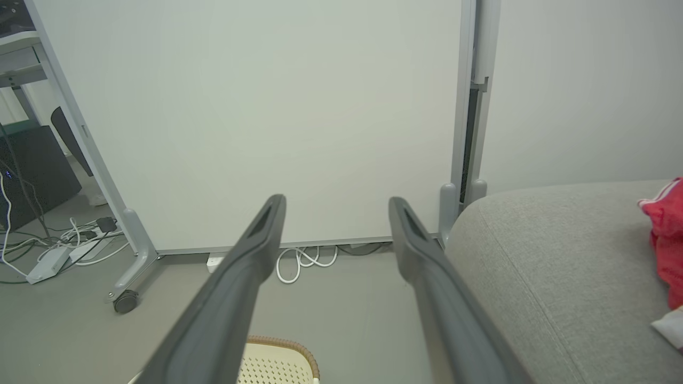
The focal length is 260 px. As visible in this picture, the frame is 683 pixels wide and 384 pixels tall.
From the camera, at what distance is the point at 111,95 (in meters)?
0.63

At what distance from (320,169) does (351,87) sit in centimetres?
21.7

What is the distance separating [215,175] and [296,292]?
39.3 cm

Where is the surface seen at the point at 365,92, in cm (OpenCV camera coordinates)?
(6.1, -22.5, 59.7)

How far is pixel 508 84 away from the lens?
1.895ft

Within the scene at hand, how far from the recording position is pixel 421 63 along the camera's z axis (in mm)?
564

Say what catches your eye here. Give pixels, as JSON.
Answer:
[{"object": "clothing", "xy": [666, 239]}]

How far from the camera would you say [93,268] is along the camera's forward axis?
927mm

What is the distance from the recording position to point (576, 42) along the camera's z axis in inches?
20.74

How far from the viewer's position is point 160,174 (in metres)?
0.72

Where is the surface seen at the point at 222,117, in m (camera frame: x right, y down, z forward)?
(-0.288, -0.178, 0.638)

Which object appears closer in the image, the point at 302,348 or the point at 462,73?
the point at 302,348

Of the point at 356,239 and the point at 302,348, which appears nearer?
the point at 302,348

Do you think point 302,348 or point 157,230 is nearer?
point 302,348

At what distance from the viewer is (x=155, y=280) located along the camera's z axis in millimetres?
833

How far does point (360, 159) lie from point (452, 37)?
33.4 centimetres

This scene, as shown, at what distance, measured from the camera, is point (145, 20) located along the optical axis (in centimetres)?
54.9

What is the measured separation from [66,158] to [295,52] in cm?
182.3
